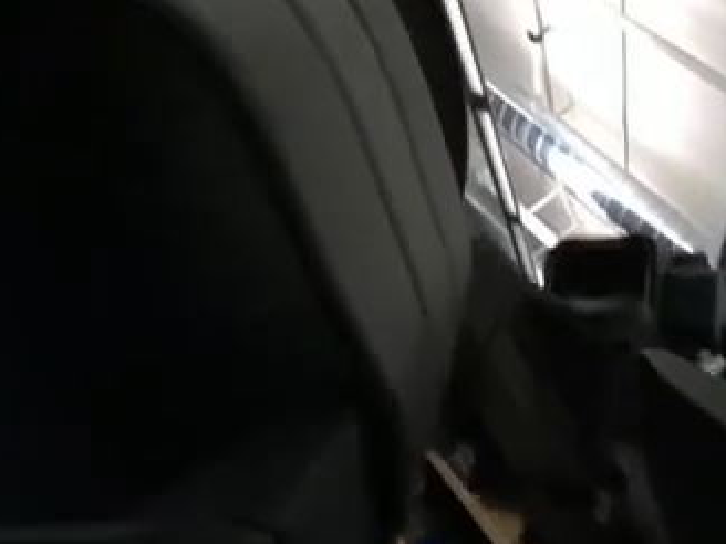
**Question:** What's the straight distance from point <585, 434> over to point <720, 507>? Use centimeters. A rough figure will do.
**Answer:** 12 cm

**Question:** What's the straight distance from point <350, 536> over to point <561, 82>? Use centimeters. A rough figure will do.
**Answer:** 408 cm

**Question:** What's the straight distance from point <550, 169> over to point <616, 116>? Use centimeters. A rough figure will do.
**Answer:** 51 cm

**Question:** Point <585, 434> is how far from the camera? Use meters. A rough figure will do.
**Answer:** 0.20 m

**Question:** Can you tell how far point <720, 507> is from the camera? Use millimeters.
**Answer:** 76 mm

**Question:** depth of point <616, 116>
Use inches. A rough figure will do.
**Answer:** 144 in

